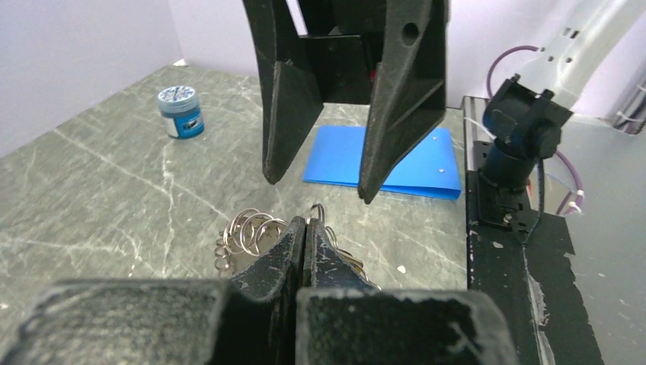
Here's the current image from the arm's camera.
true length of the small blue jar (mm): 88
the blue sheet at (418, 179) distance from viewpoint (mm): 473
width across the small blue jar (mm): 57
